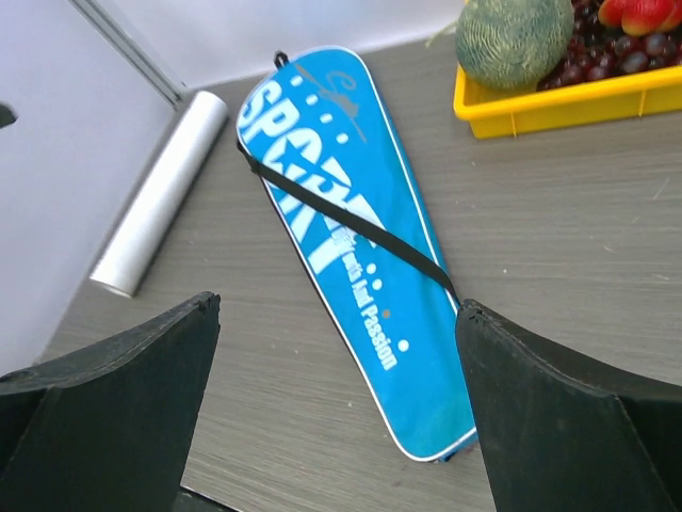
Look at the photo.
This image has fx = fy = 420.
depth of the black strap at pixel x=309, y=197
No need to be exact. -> 56 centimetres
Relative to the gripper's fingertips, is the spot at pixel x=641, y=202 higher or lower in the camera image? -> higher
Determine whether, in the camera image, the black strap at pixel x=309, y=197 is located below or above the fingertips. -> above
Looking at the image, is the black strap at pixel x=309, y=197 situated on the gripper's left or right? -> left
